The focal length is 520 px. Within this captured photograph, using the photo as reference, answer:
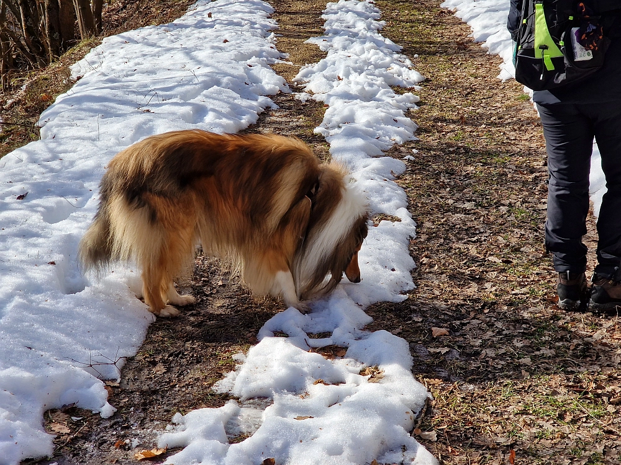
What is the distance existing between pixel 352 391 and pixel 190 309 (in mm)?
1480

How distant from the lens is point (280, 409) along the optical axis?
8.92ft

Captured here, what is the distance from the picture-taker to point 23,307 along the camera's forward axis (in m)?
3.25

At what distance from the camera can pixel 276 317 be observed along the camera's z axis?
3.60 metres

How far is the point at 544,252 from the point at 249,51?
6.16m

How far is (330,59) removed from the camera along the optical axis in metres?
8.41

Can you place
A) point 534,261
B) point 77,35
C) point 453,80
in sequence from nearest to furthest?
point 534,261 → point 453,80 → point 77,35

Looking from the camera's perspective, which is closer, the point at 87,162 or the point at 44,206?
the point at 44,206

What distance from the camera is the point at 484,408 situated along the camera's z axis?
2846 millimetres

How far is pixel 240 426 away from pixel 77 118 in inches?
184

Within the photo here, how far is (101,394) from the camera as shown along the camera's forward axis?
2828 millimetres

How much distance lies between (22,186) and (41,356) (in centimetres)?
234

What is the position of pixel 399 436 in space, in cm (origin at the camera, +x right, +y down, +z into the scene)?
(45, 102, 258)

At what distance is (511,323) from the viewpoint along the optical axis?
3.51 metres

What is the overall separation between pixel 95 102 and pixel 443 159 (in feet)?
13.9

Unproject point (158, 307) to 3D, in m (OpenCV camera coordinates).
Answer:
(-1.06, 0.53, 3.59)

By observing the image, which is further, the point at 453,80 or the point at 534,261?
the point at 453,80

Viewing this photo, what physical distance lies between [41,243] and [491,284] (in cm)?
344

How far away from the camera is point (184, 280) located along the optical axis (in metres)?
4.04

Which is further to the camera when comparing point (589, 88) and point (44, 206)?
point (44, 206)

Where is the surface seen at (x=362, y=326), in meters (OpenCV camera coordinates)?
(0.36, 0.65, 3.55)

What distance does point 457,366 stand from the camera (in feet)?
10.4

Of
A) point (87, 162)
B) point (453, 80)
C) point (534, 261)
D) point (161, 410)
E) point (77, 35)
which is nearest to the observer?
point (161, 410)
